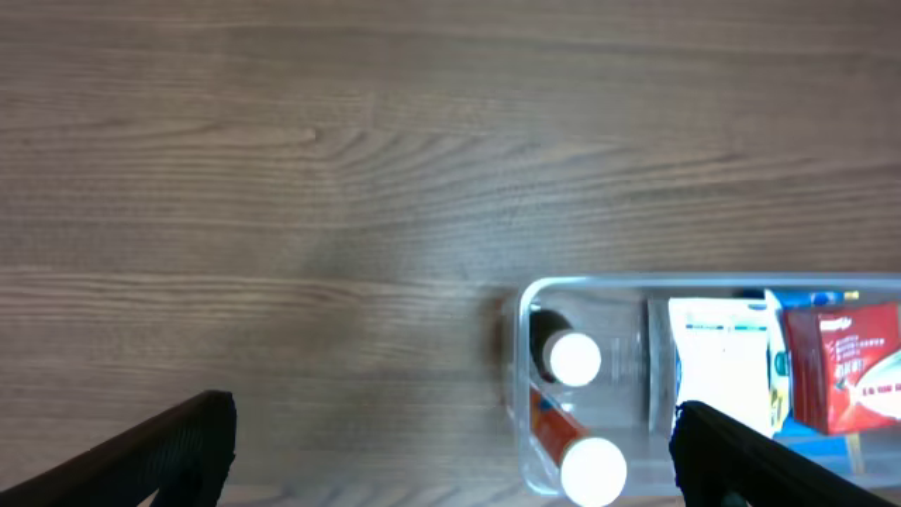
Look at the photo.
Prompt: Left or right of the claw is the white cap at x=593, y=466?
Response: right

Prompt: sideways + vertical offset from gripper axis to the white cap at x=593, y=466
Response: 7.3cm right, 12.8cm down

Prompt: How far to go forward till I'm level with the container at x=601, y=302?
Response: approximately 25.5cm

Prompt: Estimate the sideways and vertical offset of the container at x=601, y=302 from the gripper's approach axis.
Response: 12.4cm right, 13.1cm down

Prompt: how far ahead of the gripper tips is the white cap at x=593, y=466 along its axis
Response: approximately 9.1cm

